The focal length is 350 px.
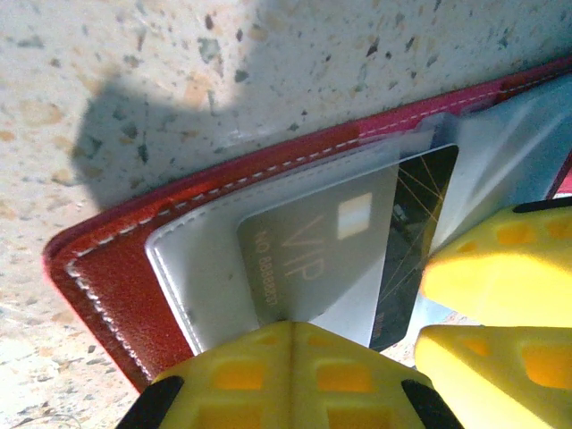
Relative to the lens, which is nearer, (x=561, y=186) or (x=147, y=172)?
(x=147, y=172)

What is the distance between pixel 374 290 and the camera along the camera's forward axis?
0.339 ft

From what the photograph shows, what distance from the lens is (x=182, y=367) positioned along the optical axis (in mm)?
68

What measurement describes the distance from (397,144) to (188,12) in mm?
49

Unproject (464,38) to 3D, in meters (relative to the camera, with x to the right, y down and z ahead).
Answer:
(0.038, -0.037, 0.073)

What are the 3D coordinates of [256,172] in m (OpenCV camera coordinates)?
(-0.005, -0.008, 0.064)

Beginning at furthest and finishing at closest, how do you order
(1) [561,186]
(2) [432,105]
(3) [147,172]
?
(1) [561,186], (2) [432,105], (3) [147,172]

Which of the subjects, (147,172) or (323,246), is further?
(323,246)

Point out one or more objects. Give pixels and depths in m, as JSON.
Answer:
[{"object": "dark card", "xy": [416, 232], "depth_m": 0.096}, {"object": "card holder", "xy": [108, 296], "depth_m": 0.063}, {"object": "grey card", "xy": [313, 259], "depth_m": 0.081}]

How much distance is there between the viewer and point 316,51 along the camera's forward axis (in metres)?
0.058

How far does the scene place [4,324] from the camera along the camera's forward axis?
0.190ft

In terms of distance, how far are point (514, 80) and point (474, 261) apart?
0.165ft

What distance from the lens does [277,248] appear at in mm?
74

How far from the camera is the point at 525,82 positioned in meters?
0.090

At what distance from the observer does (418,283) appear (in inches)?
4.58

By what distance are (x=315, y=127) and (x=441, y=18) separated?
0.032 meters

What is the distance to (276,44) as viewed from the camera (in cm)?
5.4
